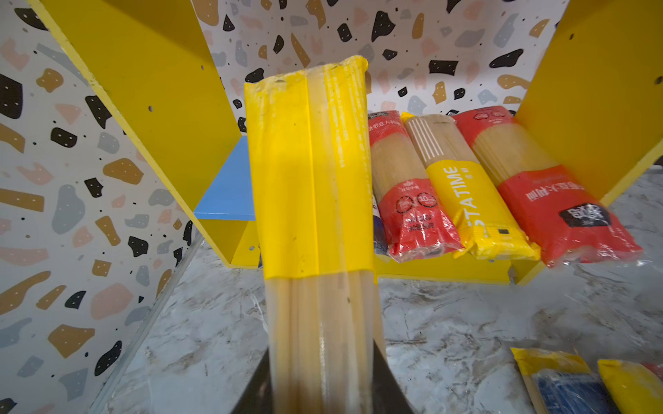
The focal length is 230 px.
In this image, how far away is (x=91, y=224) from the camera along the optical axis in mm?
362

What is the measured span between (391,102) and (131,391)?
0.66m

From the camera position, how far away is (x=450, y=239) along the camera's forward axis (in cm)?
23.1

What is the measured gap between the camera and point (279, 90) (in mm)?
90

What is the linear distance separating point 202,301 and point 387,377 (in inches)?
16.94

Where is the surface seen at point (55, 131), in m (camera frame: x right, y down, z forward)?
(-0.374, -0.112, 0.319)

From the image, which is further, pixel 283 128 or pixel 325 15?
pixel 325 15

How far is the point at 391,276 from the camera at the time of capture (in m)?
0.40

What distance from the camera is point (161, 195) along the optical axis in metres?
0.48

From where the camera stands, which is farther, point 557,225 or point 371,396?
point 557,225

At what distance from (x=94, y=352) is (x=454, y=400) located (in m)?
0.54

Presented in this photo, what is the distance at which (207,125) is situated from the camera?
1.193 feet

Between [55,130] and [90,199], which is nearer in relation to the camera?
[55,130]

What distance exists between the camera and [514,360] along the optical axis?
0.31 meters

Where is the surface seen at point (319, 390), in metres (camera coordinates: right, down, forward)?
(-0.002, 0.045, 0.065)

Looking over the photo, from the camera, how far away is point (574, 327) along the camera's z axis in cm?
32.5

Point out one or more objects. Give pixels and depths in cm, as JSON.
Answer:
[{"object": "yellow-ended spaghetti pack", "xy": [311, 179], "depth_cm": 8.2}]

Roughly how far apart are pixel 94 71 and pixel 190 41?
16.0 centimetres
